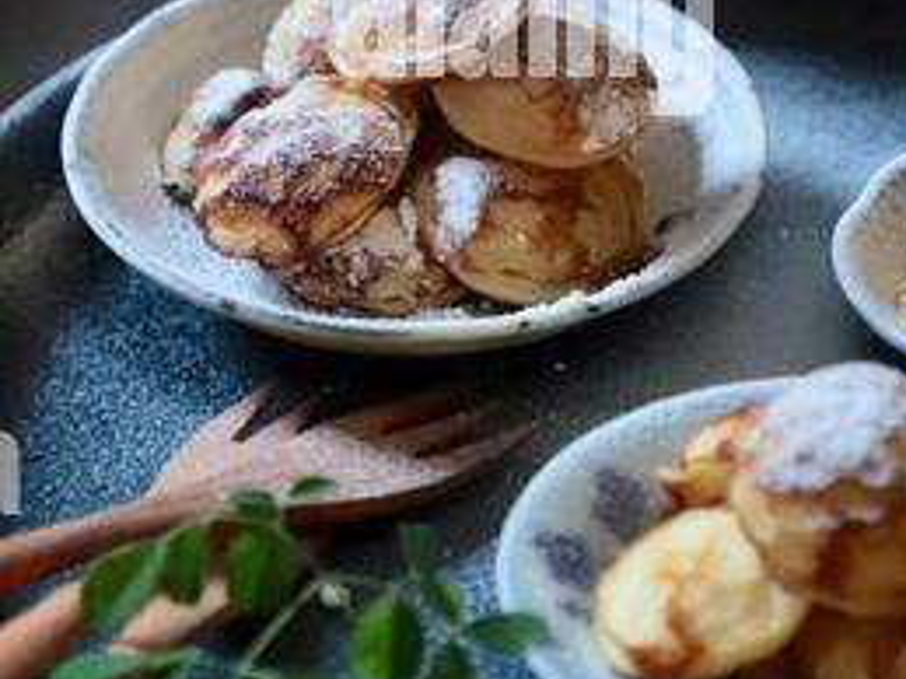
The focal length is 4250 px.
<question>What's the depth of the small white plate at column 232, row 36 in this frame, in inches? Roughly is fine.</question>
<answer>37 inches</answer>
